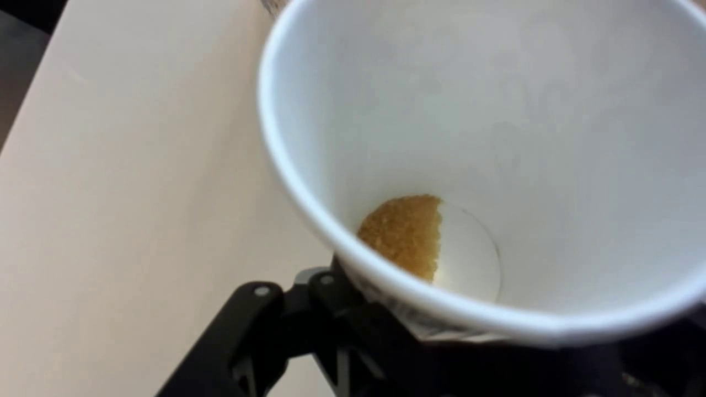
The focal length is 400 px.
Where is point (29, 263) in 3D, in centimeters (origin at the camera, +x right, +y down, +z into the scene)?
(-19.3, 3.7, 23.9)

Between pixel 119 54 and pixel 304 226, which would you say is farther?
pixel 304 226

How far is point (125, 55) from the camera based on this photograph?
23.4 cm

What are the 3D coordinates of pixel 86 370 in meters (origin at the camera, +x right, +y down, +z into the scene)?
(-0.173, 0.109, 0.261)

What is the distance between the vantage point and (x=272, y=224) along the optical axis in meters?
0.278

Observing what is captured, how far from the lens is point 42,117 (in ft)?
0.747

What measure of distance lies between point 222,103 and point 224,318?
7.38 inches

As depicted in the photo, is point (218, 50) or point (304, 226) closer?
point (218, 50)

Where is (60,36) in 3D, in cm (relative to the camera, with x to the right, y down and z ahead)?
(-16.3, -9.1, 22.3)

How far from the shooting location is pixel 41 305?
0.806 ft

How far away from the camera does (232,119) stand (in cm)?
25.7

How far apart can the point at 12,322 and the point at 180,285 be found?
0.309 feet

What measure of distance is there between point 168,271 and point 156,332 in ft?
0.141

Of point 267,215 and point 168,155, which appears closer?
point 168,155

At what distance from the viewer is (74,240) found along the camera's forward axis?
24.4cm

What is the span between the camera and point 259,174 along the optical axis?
269 millimetres

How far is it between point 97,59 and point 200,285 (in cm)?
15.0

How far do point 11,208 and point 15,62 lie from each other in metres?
0.932

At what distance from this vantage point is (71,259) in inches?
9.66

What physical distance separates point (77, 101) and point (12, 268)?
4.14 inches

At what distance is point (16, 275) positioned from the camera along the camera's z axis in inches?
9.40
